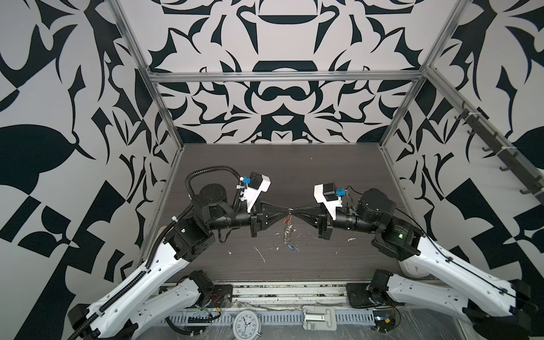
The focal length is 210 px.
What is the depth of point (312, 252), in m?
0.85
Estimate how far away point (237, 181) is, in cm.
50.3
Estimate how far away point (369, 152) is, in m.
1.23
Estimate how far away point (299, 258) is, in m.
0.85
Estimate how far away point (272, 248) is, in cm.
86.2
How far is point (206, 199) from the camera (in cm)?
45.1
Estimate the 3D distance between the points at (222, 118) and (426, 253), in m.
1.01
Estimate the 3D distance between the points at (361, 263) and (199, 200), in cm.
69.0
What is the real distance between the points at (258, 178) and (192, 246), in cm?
19.8
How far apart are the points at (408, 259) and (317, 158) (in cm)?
75.8
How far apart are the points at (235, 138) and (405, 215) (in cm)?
94.8
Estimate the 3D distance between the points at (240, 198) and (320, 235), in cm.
21.1
